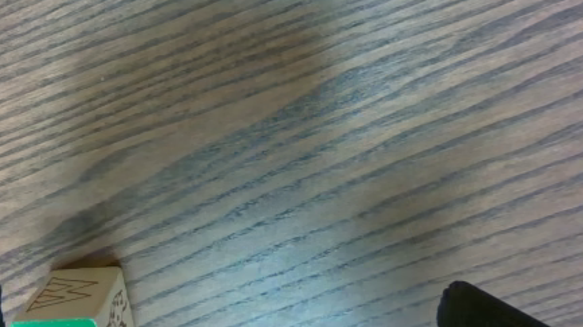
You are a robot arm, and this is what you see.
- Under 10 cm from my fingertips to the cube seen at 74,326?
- yes
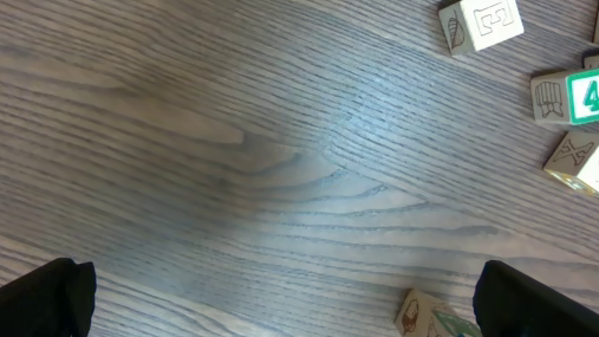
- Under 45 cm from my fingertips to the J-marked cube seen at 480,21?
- yes
